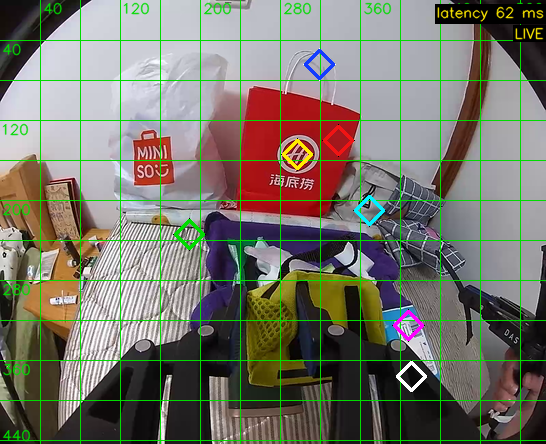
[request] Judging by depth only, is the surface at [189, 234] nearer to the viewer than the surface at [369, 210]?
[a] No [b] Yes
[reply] b
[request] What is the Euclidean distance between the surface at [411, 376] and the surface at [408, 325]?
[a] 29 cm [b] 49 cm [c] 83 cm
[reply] a
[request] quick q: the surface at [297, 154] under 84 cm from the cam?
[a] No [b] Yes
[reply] b
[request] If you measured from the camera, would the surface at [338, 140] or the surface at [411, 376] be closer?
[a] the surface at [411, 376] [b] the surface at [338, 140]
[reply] a
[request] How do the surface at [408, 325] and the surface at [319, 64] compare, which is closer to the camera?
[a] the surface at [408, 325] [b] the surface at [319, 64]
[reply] a
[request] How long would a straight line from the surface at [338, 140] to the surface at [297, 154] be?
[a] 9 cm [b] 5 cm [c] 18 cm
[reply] a
